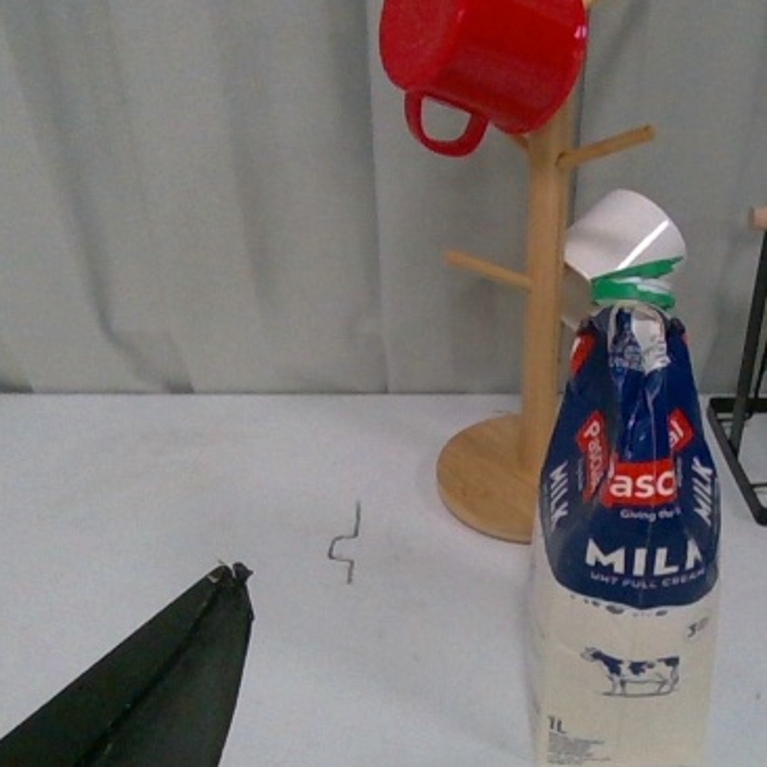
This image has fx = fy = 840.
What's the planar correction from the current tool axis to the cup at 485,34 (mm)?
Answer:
15 left, 27 up
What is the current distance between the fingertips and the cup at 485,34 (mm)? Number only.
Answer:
299
